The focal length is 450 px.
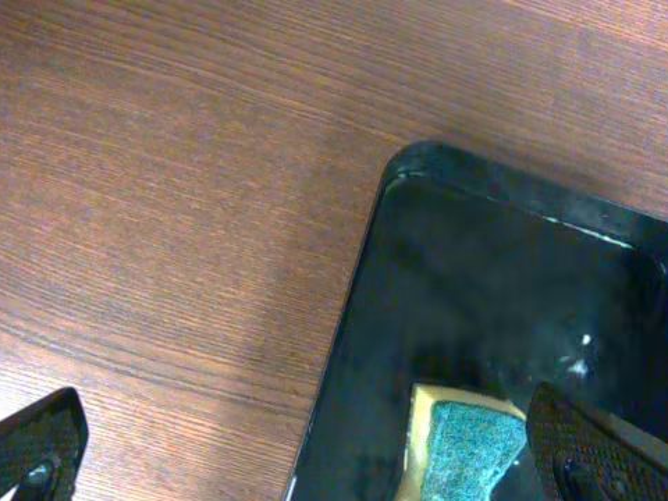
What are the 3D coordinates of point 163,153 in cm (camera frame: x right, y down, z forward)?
(-9.5, -5.4, 24.6)

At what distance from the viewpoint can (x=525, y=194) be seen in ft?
0.80

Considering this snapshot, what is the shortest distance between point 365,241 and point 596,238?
0.446ft

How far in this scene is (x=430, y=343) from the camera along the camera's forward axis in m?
0.26

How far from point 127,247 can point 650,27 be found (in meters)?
0.34

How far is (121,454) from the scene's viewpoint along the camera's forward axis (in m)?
0.23

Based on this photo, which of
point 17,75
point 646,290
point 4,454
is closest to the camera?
point 4,454

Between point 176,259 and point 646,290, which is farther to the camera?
point 646,290

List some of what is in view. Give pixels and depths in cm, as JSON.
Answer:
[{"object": "black rectangular tray", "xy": [532, 279], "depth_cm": 26.2}]

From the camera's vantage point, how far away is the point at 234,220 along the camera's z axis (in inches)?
9.77

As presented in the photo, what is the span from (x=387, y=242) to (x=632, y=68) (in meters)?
0.18

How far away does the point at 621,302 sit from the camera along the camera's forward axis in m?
0.27

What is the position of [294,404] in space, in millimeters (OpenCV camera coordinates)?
(-22, 84, 246)

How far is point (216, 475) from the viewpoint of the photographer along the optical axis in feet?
0.79

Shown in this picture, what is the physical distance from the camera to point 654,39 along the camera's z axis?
281 mm

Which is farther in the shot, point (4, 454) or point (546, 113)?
point (546, 113)

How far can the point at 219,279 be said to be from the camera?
0.24m

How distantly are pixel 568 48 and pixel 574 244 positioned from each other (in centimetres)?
11.8
